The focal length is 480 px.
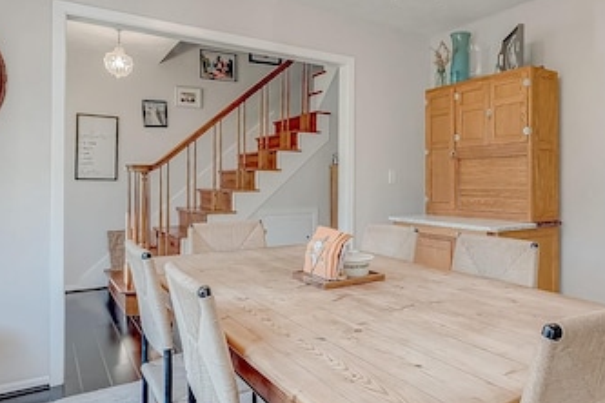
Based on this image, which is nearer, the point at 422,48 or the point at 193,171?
the point at 422,48

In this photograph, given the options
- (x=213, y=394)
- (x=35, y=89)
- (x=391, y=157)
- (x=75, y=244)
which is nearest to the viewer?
(x=213, y=394)

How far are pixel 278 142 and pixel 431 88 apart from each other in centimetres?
189

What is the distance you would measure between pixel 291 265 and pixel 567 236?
86.3 inches

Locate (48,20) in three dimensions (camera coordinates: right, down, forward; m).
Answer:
(-1.41, -1.04, 3.03)

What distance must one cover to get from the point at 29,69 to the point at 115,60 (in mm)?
1648

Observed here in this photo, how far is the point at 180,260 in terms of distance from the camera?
8.37 feet

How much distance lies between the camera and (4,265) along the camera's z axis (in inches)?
119

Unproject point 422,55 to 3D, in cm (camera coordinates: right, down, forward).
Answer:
(117, -141, 445)

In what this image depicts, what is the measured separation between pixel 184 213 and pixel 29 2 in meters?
2.73

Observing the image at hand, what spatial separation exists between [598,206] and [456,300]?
2.10 m

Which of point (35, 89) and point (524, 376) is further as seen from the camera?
point (35, 89)

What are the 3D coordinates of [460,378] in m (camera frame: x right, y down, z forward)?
(0.34, 0.37, 1.00)

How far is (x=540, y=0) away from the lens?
3.37 m

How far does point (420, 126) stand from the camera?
14.6 feet

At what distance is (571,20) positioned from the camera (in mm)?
3144

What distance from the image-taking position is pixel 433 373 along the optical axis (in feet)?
3.41

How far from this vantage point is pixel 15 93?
298 cm

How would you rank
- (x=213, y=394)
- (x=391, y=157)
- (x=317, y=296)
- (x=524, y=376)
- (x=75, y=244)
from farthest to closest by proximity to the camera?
1. (x=75, y=244)
2. (x=391, y=157)
3. (x=317, y=296)
4. (x=213, y=394)
5. (x=524, y=376)

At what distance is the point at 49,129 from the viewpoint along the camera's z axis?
306cm

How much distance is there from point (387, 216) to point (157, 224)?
2.79m

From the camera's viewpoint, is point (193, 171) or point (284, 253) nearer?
point (284, 253)

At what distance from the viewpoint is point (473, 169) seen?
371cm
